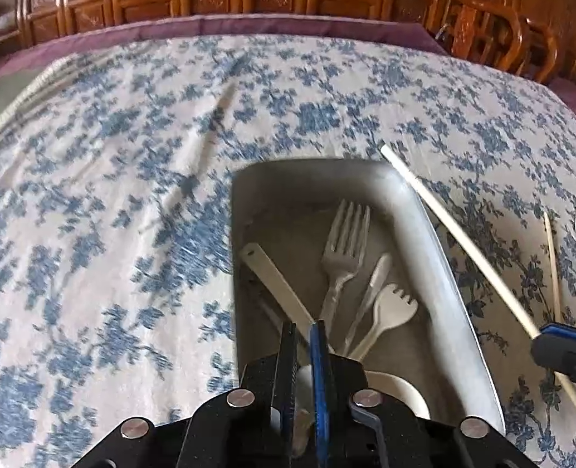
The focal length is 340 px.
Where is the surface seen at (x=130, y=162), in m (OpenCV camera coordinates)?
(-0.153, -0.070, 0.304)

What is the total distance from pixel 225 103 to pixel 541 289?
14.99 inches

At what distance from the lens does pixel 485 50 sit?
2.344ft

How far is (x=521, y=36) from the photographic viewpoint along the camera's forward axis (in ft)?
1.834

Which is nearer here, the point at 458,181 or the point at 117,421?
the point at 117,421

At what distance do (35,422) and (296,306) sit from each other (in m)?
0.193

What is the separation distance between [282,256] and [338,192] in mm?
62

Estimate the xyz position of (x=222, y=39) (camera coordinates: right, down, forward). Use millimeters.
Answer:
(-116, -337, 518)

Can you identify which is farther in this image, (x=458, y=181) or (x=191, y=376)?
(x=458, y=181)

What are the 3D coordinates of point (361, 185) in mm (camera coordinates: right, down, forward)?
(53, -35, 243)

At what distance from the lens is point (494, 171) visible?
0.331m

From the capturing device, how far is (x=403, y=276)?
0.774ft

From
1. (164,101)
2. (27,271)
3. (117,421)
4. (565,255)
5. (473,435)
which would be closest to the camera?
(473,435)

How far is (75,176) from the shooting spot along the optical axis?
11.47 inches

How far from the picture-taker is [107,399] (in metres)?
0.171

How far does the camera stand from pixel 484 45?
0.727 meters

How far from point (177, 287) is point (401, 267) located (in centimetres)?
16.0

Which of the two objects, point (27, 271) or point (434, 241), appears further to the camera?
point (27, 271)

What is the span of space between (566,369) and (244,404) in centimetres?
14.2

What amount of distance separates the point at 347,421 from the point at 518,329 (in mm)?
215

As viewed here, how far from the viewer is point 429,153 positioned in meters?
0.338

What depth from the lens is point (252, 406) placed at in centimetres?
7.6

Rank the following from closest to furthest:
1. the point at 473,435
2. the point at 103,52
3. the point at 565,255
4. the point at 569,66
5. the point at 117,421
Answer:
1. the point at 473,435
2. the point at 117,421
3. the point at 565,255
4. the point at 103,52
5. the point at 569,66
